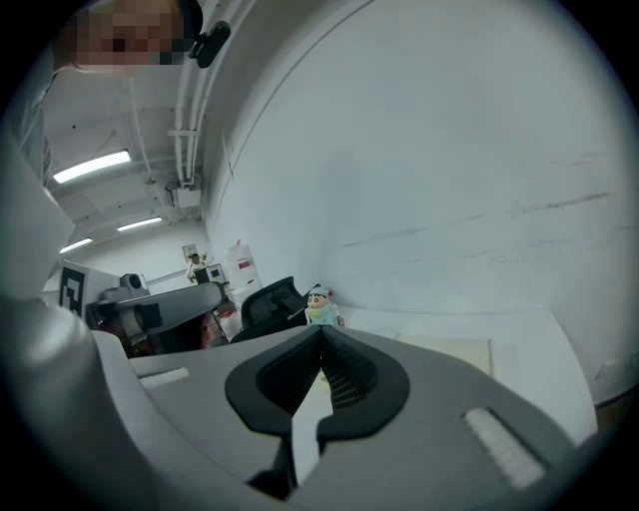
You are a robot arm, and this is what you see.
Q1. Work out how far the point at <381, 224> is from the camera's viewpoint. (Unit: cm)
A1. 51

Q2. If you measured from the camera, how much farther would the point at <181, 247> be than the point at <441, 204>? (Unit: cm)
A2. 403

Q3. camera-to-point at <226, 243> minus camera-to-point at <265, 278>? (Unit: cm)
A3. 98

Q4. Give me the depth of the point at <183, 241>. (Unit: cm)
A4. 444

